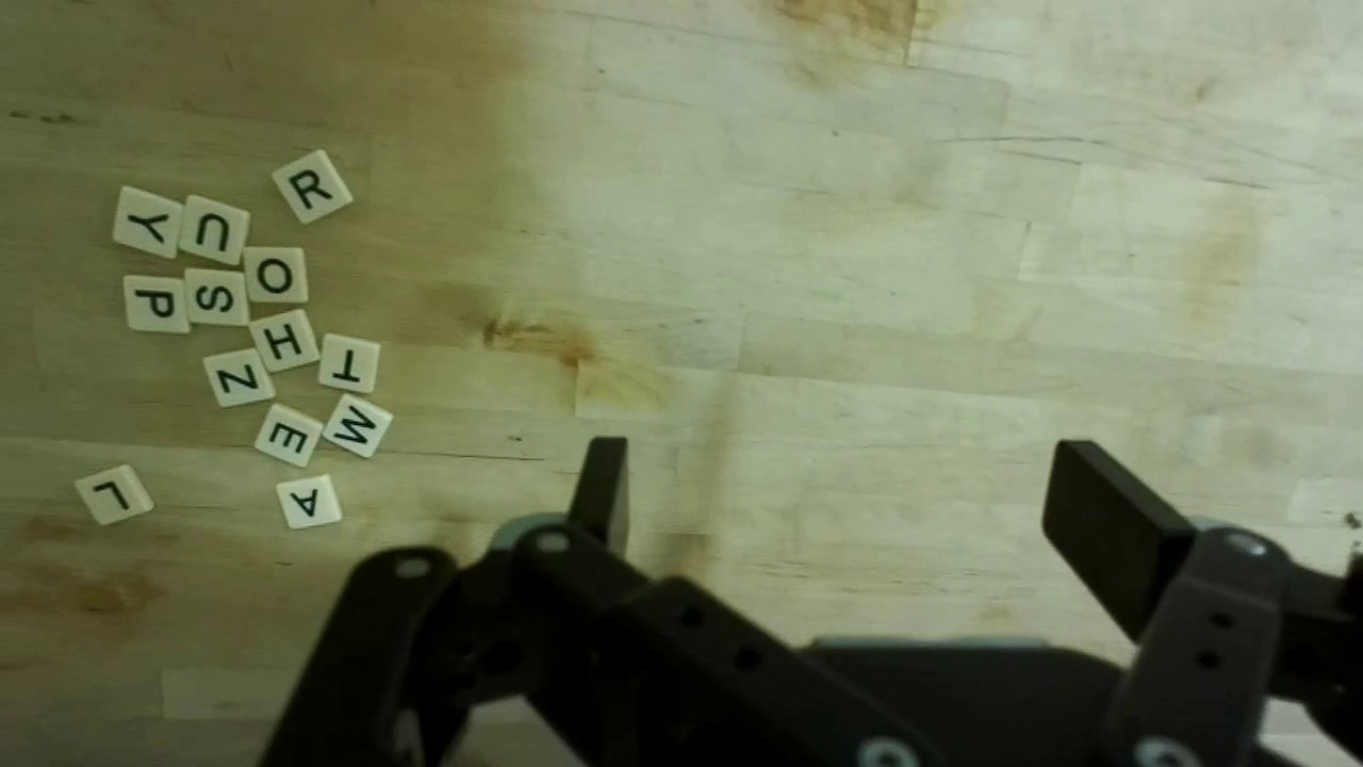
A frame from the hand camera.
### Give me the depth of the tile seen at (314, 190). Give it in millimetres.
I'd estimate 258 mm.

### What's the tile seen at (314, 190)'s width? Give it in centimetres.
1.9 cm, roughly.

